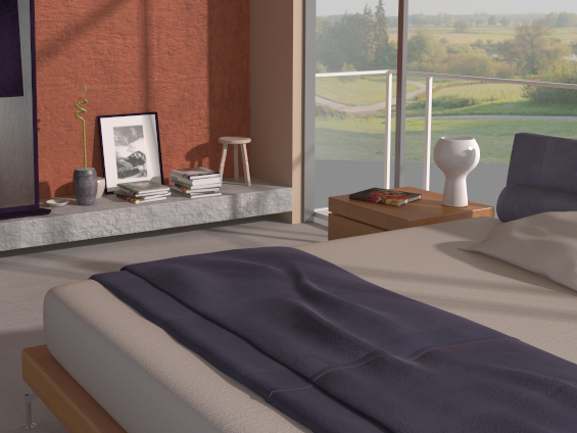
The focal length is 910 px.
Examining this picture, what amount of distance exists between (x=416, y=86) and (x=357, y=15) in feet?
7.54

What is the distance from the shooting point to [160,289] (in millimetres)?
3181

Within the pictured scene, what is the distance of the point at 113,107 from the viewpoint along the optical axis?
631cm

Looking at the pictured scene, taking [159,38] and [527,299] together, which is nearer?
[527,299]

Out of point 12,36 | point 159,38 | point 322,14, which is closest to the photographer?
point 12,36

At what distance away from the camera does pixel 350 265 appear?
3555 mm

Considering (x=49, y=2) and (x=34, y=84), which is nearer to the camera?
(x=34, y=84)

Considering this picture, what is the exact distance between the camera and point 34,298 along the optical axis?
488 centimetres

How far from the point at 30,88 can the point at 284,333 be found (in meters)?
3.41

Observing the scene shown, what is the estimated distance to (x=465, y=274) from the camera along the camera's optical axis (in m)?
3.46

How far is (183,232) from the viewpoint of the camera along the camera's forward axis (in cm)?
637

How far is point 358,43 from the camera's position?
22.9 metres

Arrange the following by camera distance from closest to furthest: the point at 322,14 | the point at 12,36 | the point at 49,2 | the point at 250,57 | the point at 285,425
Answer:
1. the point at 285,425
2. the point at 12,36
3. the point at 49,2
4. the point at 250,57
5. the point at 322,14

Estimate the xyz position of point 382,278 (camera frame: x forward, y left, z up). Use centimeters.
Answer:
(339, -34, -22)

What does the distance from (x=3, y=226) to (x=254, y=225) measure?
6.23 feet

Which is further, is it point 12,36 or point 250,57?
point 250,57

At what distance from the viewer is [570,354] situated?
2688 millimetres

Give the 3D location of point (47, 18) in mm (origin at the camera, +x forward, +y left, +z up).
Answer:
(5914, 1618, 1327)

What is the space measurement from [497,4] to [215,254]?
20.3 m

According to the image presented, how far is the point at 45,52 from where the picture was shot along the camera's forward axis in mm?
5953

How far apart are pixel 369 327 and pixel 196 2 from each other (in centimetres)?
428

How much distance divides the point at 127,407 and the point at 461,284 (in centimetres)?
134

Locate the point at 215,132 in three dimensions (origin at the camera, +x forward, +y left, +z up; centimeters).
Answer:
(681, 55, 64)
